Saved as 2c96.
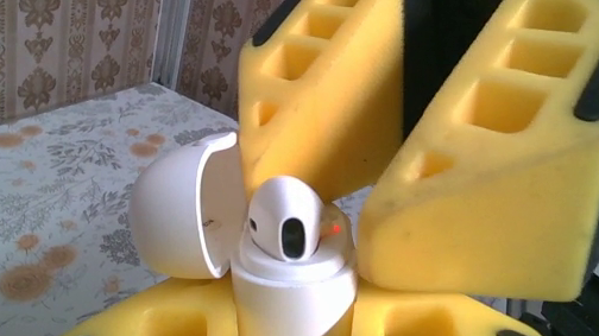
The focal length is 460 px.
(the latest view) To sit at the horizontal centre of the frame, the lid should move right.
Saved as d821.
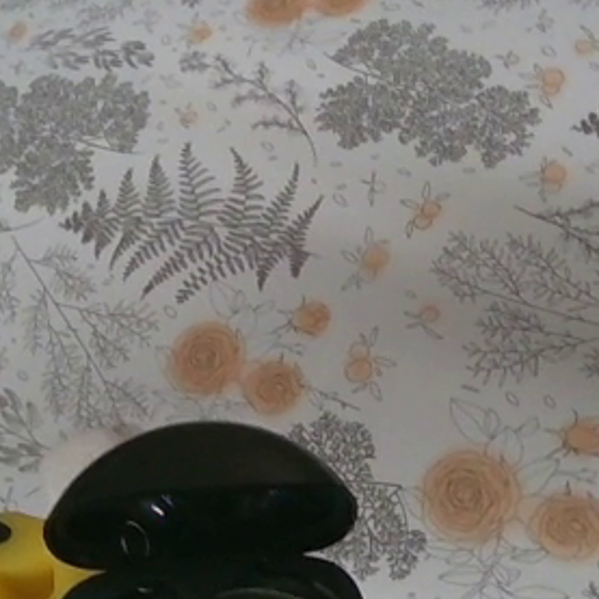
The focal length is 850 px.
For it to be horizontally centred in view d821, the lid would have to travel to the right.
